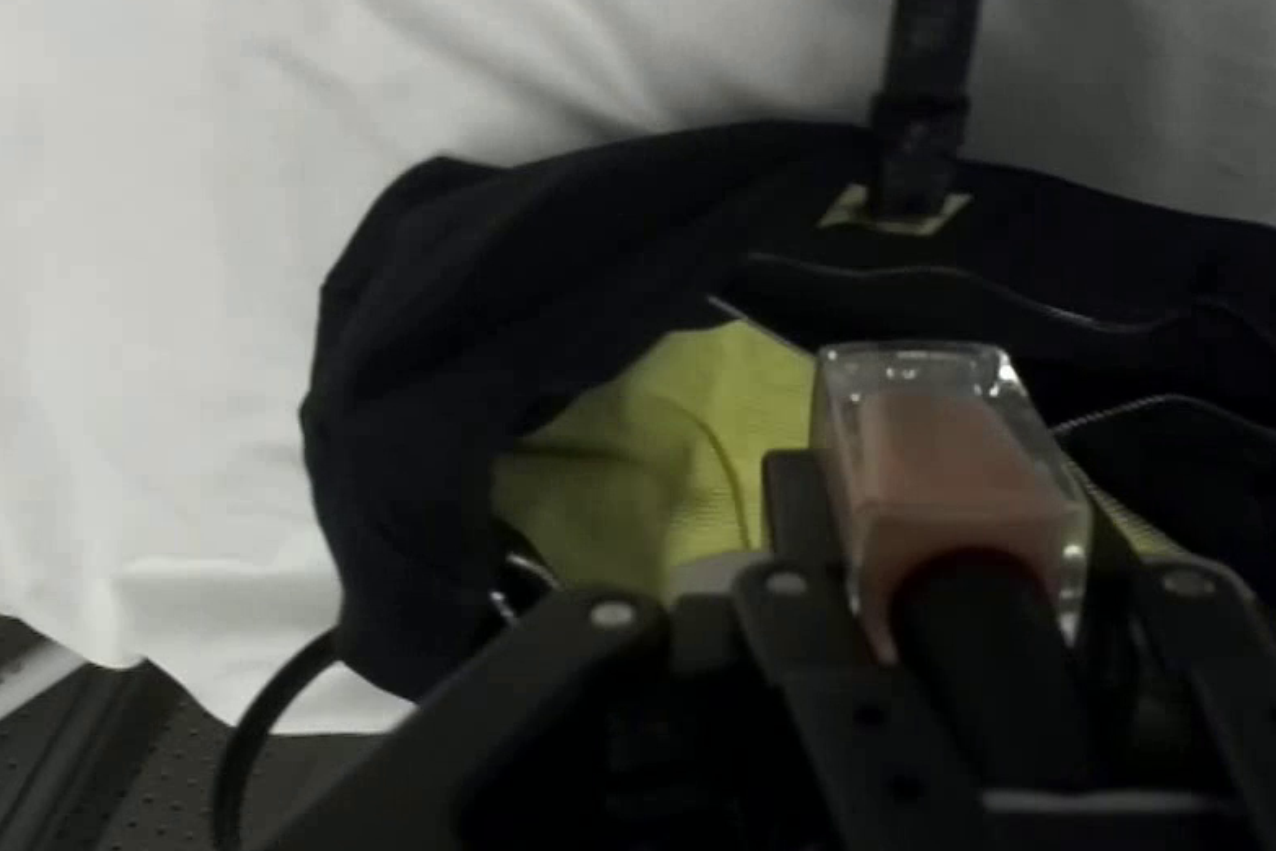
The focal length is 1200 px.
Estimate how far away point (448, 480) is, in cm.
21.8
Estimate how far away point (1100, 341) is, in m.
0.287
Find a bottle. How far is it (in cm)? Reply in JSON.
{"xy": [944, 463], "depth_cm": 14.0}
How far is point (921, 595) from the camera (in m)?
0.126
